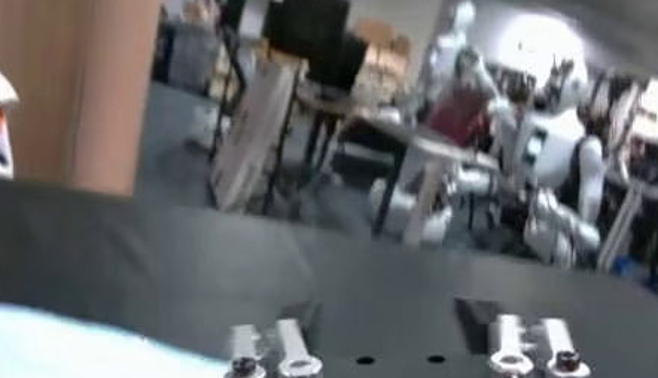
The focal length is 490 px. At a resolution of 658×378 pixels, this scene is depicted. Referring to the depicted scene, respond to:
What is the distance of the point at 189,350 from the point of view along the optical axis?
1.201 ft

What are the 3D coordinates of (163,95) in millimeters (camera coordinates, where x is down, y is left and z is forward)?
(-927, 1648, 5058)

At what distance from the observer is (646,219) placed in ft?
11.091

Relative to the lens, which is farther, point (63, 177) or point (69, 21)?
point (63, 177)

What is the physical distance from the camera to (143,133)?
3781 millimetres

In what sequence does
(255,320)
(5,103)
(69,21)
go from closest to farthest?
(255,320) → (5,103) → (69,21)

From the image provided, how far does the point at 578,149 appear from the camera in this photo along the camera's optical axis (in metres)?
1.886

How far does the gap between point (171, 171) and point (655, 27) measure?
18.201ft

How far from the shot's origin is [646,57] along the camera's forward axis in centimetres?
544.3

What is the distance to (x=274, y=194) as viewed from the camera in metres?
2.530

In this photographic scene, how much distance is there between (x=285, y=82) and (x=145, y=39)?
1081 millimetres

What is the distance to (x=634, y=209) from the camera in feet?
11.351

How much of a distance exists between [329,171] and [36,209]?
3720 millimetres

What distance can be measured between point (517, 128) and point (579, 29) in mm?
4673

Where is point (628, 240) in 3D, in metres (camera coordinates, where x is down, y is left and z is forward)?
(0.389, -2.272, 3.497)

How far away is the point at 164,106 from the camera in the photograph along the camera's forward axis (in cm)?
468.6

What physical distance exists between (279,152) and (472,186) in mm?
914

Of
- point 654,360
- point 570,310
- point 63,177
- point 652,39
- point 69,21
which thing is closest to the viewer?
point 654,360

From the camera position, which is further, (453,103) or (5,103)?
(453,103)

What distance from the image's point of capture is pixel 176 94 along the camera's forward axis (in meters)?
5.325

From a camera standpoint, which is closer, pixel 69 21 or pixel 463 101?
pixel 69 21

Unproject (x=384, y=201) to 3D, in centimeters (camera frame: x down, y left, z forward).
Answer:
(6.9, -30.4, 261.0)

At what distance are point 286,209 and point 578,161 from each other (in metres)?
1.384
